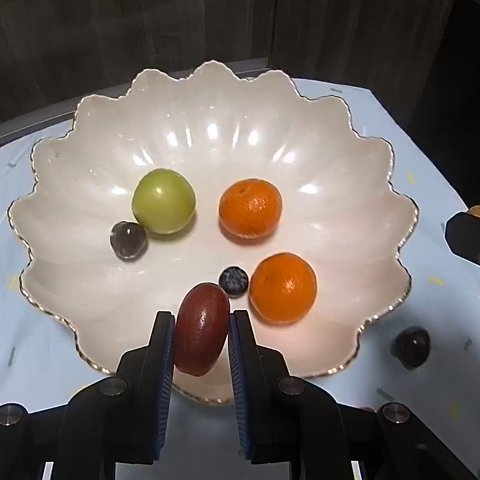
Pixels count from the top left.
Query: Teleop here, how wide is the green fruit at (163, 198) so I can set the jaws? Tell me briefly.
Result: I'd estimate 4.6 cm.
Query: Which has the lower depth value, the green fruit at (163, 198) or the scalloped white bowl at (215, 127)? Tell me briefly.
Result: I'd say the green fruit.
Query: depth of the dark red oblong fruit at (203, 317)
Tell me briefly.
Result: Roughly 11.4 cm.
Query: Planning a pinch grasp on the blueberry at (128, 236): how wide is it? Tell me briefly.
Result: My estimate is 2.8 cm.
